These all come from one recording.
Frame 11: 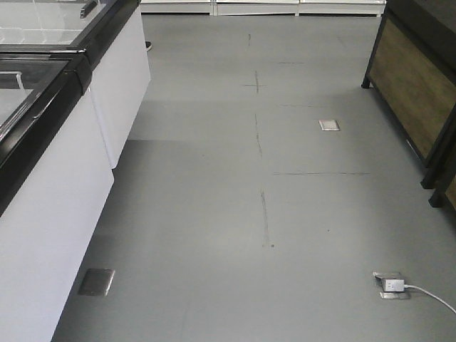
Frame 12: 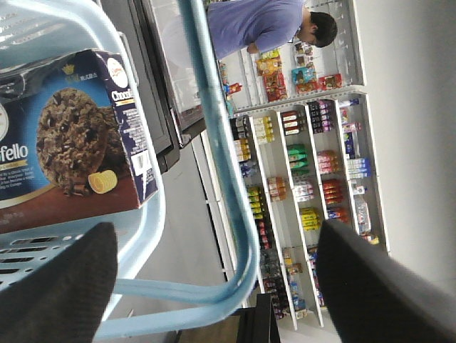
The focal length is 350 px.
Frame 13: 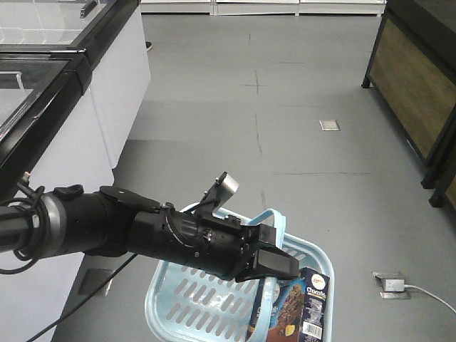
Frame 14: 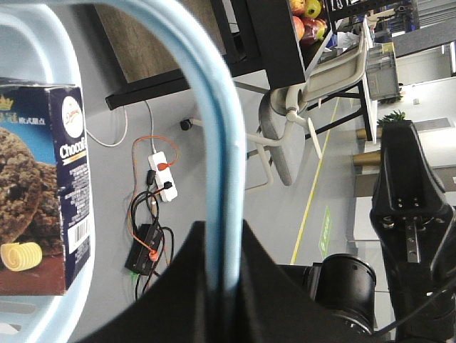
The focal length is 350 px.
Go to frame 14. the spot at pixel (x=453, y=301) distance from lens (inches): 12
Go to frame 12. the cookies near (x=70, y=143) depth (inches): 11
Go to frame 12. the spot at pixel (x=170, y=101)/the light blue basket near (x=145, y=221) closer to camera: light blue basket near (x=145, y=221)
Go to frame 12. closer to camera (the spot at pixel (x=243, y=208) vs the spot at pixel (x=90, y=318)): spot at pixel (x=90, y=318)
